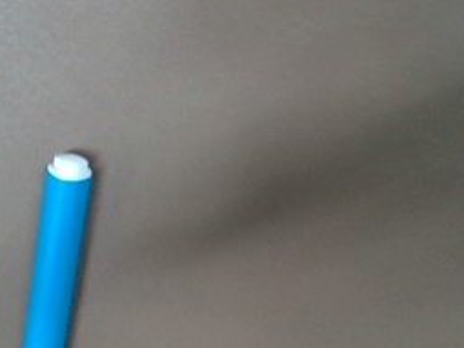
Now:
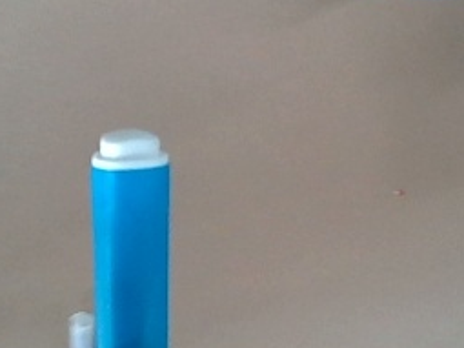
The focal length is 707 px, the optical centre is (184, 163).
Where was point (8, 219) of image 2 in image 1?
[106, 248]
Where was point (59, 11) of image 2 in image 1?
out of view
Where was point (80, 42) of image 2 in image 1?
out of view
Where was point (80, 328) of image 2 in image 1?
out of view
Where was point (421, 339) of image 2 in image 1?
out of view
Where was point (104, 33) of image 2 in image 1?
out of view
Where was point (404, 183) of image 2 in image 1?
out of view
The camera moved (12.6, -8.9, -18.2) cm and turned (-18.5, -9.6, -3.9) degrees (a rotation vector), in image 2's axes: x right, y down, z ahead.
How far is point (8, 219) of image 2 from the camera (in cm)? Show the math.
Match in image 1: (106, 248)
Lens distortion: small
Corrected for the turn = (106, 248) rotated by (18.5, 9.6, 3.9) degrees = (228, 16)
Parallax in x = 228 - 8 = 220 px
Pixels from centre = 228 - 184 = 44 px
Depth = (focal length * move right - pixels from centre * move ahead) / parallax = (707 * 12.6 - 44 * (-18.2)) / 220 = (8908.2 - (-800.8)) / 220 = 9709 / 220 = 44.1 cm
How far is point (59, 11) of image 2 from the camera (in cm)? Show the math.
Match in image 1: out of view, so can't triangulate
Depth: about 35.4 cm
